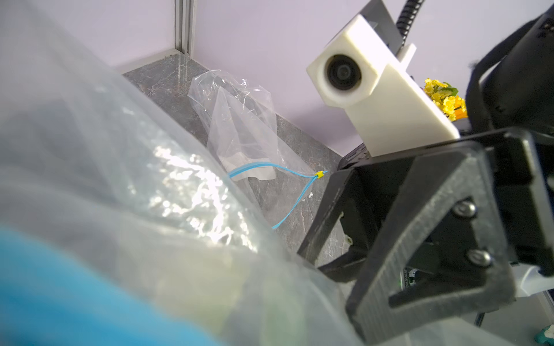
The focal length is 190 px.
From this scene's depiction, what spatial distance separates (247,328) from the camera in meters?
0.067

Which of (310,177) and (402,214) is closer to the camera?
(402,214)

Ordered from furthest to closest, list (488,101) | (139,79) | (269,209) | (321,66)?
(139,79) → (269,209) → (488,101) → (321,66)

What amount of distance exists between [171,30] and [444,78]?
0.707m

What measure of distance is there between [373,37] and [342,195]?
79 millimetres

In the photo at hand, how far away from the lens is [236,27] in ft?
1.690

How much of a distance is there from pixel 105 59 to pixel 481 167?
603 mm

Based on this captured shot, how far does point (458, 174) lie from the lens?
7.9 cm

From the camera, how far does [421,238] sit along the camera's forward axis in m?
0.078

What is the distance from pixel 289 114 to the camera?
0.604 meters

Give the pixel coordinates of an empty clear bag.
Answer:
[239, 125]

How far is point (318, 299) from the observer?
76 millimetres

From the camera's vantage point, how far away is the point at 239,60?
559mm

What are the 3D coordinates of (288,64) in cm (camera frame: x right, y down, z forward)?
(2.3, -27.0, 53.0)

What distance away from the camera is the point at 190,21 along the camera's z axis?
534mm

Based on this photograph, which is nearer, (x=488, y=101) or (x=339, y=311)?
(x=339, y=311)

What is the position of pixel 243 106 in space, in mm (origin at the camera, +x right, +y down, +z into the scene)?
(-95, -159, 517)
